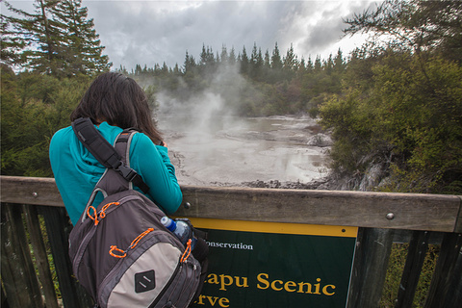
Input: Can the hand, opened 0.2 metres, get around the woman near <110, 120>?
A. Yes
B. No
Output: B
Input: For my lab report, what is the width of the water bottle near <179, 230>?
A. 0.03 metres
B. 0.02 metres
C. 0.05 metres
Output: C
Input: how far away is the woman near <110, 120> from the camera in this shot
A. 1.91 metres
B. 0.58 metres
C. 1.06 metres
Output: C
